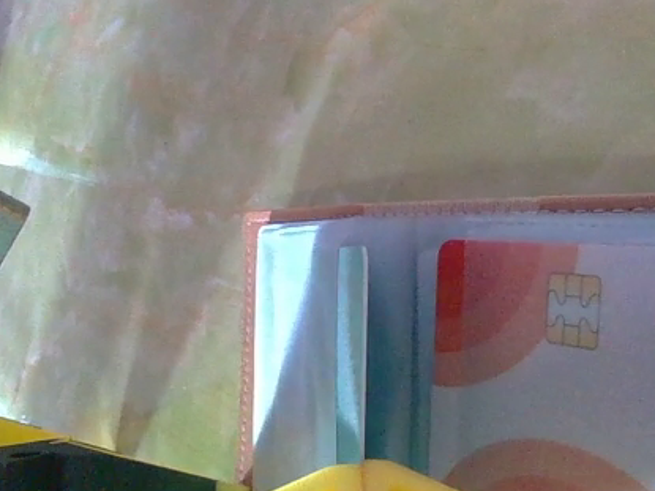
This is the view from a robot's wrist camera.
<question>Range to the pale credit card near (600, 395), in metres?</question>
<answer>0.10 m</answer>
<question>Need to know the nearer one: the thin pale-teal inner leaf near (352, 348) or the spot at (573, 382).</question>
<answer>the spot at (573, 382)</answer>
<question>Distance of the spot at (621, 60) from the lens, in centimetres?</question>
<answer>11 cm</answer>
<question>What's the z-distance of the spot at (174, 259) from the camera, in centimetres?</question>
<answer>23 cm</answer>
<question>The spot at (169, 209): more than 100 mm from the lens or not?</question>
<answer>yes</answer>
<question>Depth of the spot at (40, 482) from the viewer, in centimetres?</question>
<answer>13 cm</answer>
